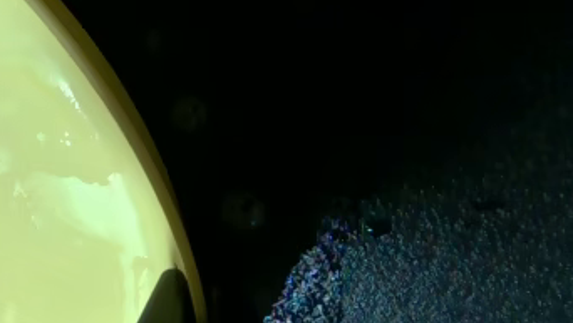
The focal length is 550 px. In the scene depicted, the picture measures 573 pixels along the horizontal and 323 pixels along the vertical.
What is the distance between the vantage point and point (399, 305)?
10.2 cm

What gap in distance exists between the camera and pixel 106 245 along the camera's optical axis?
0.302 feet

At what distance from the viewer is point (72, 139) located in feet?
0.274

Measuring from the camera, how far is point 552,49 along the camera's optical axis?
0.257ft

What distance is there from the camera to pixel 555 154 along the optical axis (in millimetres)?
86

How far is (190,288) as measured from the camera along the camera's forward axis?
0.287ft

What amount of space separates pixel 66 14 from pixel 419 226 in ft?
0.211

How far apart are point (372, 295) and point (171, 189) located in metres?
0.040

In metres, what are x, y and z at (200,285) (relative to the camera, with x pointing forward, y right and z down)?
(0.095, -0.015, 0.021)

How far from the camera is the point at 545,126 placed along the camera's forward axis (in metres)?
0.083

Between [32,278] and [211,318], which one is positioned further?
[32,278]

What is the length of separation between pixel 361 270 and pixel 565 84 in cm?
4.2

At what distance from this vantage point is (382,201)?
0.091 meters

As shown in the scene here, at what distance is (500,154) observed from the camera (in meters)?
0.086

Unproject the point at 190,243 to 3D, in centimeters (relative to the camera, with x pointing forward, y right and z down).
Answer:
(9.5, -1.7, 1.4)

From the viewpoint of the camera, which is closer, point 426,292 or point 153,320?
point 153,320

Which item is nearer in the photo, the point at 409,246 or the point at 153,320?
the point at 153,320

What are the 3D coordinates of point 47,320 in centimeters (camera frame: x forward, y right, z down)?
(10.2, -4.6, 3.1)

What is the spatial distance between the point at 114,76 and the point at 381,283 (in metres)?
0.057
